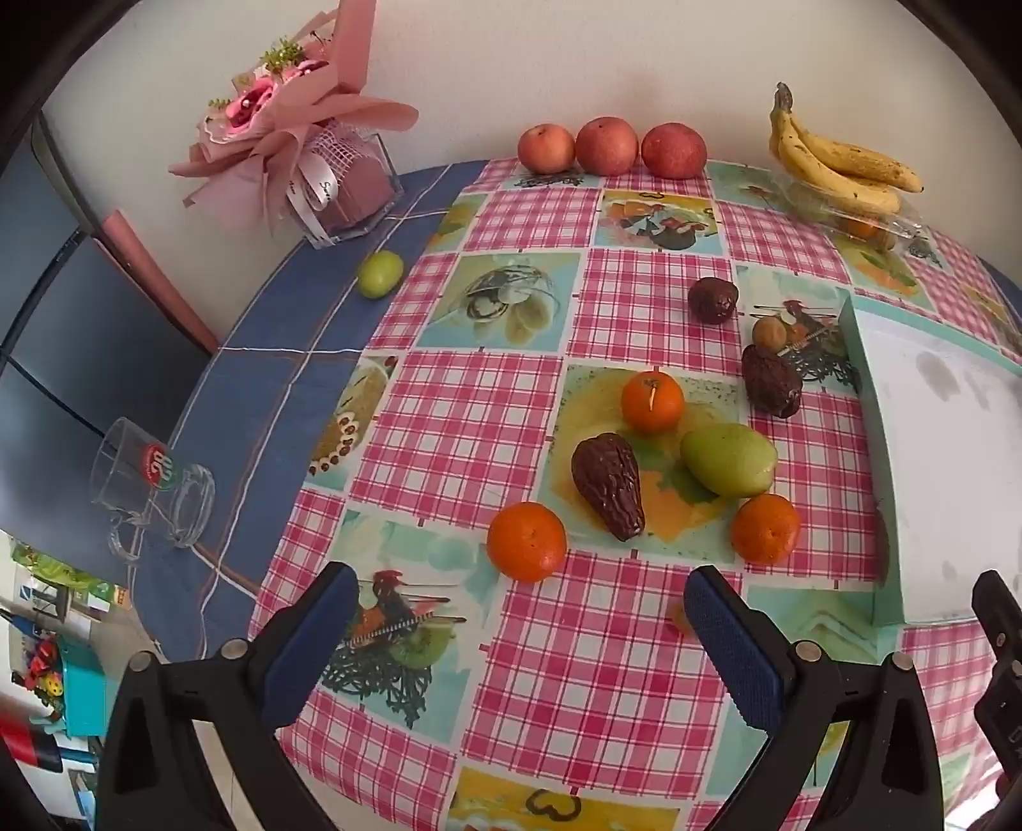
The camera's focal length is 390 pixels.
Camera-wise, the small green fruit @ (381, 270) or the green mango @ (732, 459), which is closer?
The green mango is in front.
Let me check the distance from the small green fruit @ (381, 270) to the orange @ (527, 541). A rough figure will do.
Best guess: 11 inches.
